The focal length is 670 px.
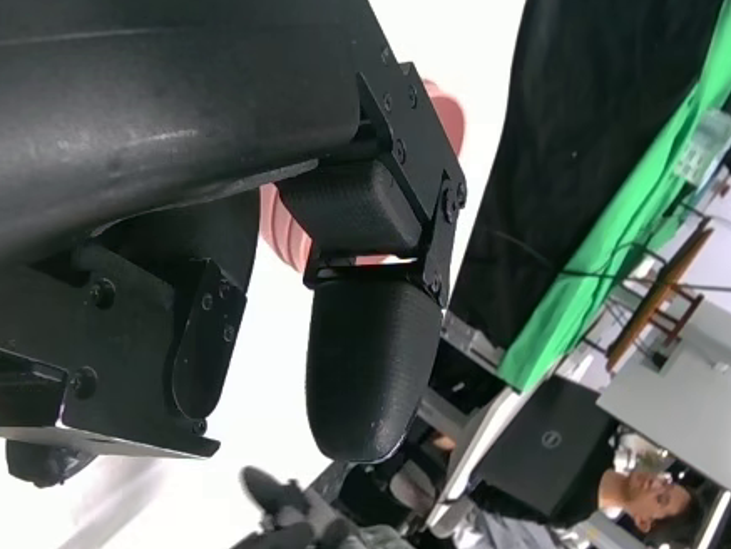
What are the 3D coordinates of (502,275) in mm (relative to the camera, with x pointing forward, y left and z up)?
(1147, -237, -2)

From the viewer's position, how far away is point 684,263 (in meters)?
1.211

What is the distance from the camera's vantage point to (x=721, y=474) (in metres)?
1.390

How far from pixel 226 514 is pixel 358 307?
60.0cm

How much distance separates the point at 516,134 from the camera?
100.1 cm

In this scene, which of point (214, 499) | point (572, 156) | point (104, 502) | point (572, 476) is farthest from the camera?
point (572, 476)

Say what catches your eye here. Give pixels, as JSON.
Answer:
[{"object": "person", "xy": [564, 538]}]

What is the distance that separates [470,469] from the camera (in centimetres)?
153.4

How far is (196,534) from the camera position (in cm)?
62.2

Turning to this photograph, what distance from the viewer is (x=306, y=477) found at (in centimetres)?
80.3

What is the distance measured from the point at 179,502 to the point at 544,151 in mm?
716

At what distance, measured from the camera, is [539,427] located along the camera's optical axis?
60.94 inches

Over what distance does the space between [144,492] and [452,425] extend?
111.1 centimetres

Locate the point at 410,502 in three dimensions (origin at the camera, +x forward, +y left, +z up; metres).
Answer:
(2.071, -0.143, -0.728)

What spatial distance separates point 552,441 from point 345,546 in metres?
1.258

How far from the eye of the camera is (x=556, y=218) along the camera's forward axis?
3.394ft

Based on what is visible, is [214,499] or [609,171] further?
[609,171]

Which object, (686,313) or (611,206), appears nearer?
(611,206)
